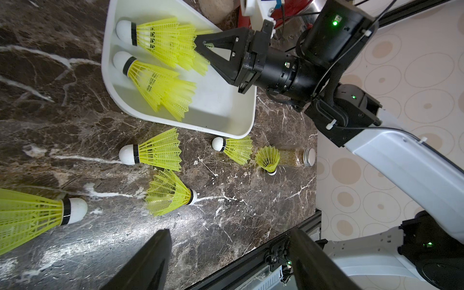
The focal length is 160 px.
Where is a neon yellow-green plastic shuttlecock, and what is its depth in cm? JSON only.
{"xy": [168, 194], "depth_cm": 27.6}
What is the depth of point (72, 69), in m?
0.197
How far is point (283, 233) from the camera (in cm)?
53.0
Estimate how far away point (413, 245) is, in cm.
25.9
